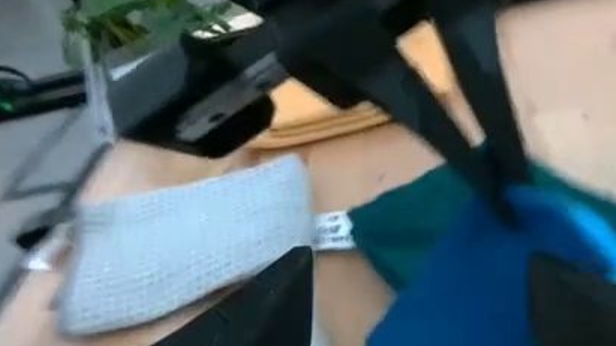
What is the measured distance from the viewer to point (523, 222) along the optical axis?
4.85 inches

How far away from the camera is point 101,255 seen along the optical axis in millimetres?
373

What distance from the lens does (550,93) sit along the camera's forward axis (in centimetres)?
38.5

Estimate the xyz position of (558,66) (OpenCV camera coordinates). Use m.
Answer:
(0.223, -0.096, 0.409)

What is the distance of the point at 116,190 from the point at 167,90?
36.2 cm

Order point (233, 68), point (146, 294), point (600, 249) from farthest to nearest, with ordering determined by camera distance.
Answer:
point (146, 294) > point (233, 68) > point (600, 249)

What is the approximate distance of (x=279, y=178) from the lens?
0.377 m

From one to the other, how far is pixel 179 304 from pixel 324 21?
24.7 centimetres

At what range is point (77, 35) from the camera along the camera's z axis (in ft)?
1.759

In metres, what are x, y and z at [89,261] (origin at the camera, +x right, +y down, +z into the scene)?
(-0.154, 0.064, 0.369)

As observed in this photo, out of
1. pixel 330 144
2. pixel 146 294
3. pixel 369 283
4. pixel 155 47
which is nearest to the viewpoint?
pixel 369 283

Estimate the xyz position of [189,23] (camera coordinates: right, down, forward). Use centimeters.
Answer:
(-12.2, -15.7, 53.8)

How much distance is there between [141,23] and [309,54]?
455 millimetres

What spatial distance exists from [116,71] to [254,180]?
0.810 ft

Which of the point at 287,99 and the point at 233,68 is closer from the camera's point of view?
the point at 233,68

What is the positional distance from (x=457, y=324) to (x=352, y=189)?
24.0 cm

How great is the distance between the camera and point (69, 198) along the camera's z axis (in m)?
0.496

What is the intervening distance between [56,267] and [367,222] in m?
0.272

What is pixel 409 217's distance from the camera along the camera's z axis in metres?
0.287

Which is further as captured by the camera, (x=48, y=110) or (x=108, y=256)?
(x=48, y=110)

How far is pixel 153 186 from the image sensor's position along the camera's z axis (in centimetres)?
46.7

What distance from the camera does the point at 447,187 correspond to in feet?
0.980

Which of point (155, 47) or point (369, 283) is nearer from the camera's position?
point (369, 283)
